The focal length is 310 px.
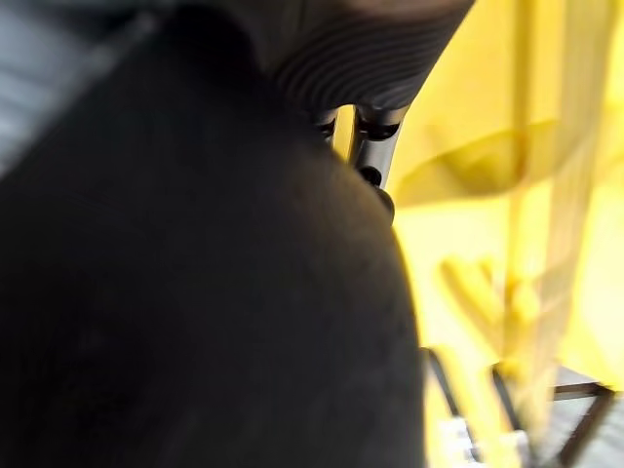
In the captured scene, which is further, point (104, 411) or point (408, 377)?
point (408, 377)

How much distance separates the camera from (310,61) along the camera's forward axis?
63mm

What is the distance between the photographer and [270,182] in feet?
0.16

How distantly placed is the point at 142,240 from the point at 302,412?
0.03m

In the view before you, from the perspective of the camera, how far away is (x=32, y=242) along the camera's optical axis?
3.4 cm

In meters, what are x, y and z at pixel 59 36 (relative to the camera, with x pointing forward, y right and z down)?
(0.038, -0.030, -0.027)

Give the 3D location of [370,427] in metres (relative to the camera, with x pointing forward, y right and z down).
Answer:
(0.046, 0.011, 0.027)

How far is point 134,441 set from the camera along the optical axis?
3.2 cm

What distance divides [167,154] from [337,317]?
3.5 cm

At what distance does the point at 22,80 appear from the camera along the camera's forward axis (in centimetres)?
3.7

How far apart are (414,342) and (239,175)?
0.04 meters

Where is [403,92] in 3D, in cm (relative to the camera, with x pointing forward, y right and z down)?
(7.7, 2.6, -3.9)

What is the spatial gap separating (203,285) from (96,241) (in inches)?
0.53

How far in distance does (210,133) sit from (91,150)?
0.02m

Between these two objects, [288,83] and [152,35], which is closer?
[152,35]

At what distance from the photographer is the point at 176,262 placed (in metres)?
0.04

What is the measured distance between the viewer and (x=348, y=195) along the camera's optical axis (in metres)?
0.06

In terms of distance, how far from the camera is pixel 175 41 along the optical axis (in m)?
0.04

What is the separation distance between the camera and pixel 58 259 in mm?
34

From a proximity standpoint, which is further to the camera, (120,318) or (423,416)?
(423,416)

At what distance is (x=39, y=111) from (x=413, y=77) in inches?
2.83
